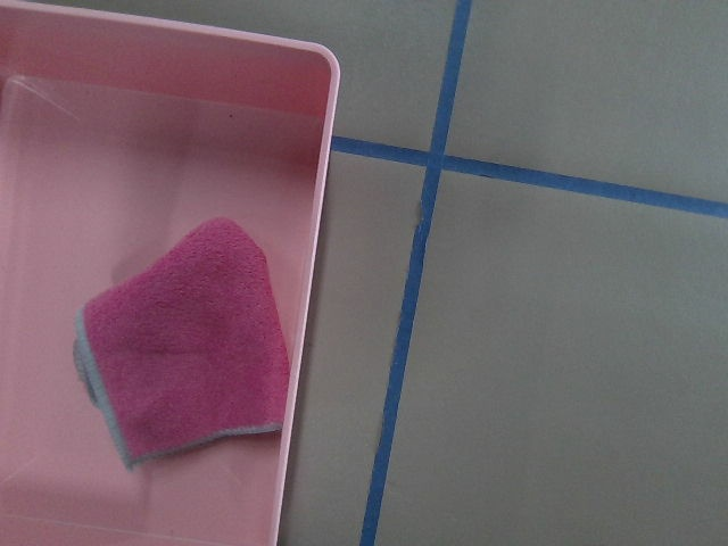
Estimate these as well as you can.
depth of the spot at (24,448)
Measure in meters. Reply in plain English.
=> In camera coordinates, the spot at (24,448) has a depth of 0.36 m.
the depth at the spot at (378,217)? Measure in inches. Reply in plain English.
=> The distance between the lens and the spot at (378,217) is 14 in.
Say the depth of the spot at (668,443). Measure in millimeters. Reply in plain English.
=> Looking through the camera, the spot at (668,443) is about 368 mm away.
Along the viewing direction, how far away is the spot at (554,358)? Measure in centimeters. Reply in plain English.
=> The spot at (554,358) is at a depth of 37 cm.
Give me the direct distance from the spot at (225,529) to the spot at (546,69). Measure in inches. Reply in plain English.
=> In the real scene, the spot at (225,529) and the spot at (546,69) are separated by 15 in, point to point.
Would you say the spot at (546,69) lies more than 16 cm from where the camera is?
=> Yes
